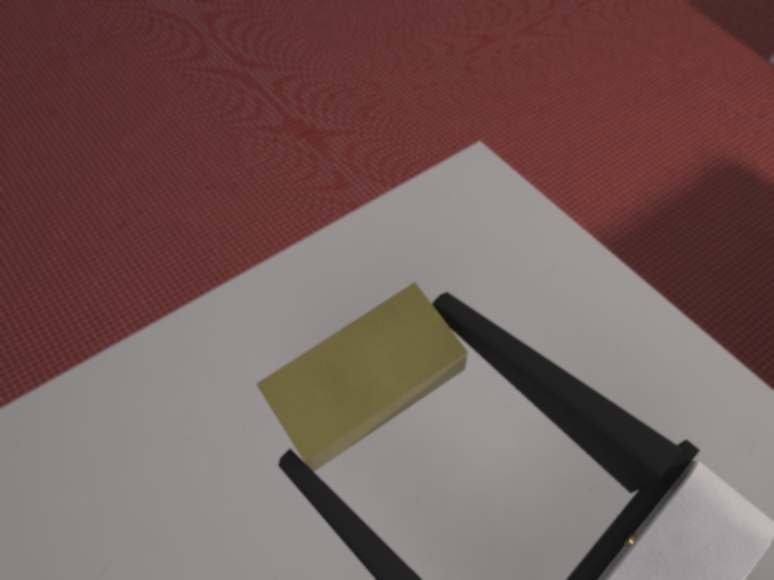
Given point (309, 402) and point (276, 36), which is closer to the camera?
point (309, 402)

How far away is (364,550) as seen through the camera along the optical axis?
25.0 centimetres

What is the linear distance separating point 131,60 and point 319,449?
1925 millimetres

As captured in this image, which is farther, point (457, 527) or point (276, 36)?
point (276, 36)

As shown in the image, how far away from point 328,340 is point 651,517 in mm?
126

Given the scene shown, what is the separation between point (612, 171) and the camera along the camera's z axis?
1.76 meters

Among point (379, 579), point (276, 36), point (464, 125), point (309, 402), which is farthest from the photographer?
point (276, 36)

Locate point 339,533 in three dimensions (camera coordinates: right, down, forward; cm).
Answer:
(-1.6, 8.2, 25.4)

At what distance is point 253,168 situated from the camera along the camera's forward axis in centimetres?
174.2

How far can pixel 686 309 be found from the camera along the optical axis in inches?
60.40

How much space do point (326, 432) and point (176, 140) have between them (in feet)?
5.41

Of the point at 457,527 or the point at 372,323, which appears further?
the point at 457,527

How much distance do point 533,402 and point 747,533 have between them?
0.08 metres

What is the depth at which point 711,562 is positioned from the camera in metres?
0.24

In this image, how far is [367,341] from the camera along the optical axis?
0.915 ft

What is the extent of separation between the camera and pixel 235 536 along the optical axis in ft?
1.30

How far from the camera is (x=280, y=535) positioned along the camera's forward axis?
39.6cm

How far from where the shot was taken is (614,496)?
16.16 inches

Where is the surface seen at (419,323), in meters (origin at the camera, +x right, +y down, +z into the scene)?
(0.012, 0.012, 0.280)

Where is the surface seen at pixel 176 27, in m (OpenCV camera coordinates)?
(-0.569, -0.710, 2.041)

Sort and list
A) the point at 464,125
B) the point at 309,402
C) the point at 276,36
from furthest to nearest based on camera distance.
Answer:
the point at 276,36 → the point at 464,125 → the point at 309,402

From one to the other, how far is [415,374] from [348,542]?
6.2 centimetres

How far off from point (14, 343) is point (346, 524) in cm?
140.1
